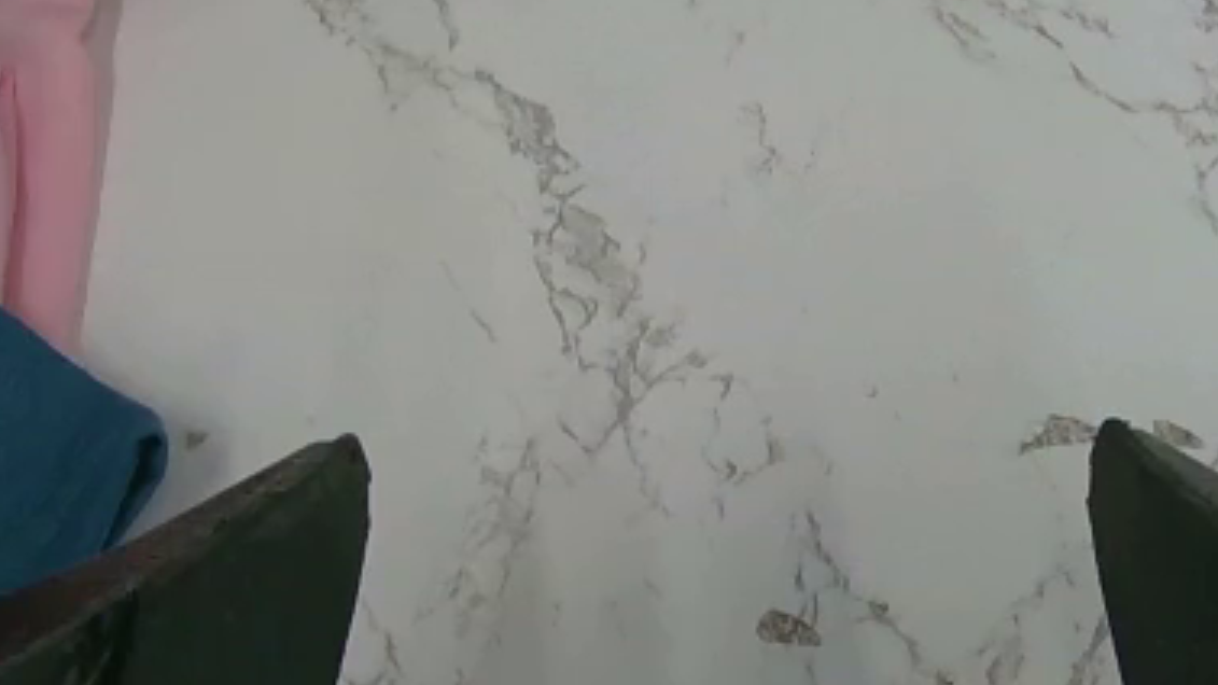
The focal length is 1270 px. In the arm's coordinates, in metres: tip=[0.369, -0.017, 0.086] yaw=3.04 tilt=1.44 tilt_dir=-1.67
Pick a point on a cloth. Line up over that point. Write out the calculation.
Cloth: at (21, 198)
Going straight down, the gripper lands at: (738, 657)
Error right in the picture: about -0.142 m
Error up in the picture: about 0.087 m
Picture right, in the arm's axes = (cos(yaw), sin(yaw)) = (cos(3.04), sin(3.04)) = (-0.995, 0.101)
Picture up, in the arm's axes = (-sin(yaw), cos(yaw)) = (-0.101, -0.995)
Move = error right * picture right + error up * picture up = -0.142 * (-0.995, 0.101) + 0.087 * (-0.101, -0.995) = (0.133, -0.101) m
Goal = tip + move = (0.369, -0.017) + (0.133, -0.101) = (0.502, -0.118) m
Distance to move = sqrt(0.133^2 + (-0.101)^2) = 0.167 m
Lined up before moving (within 0.02 m)? 0.167 >= 0.02, so no
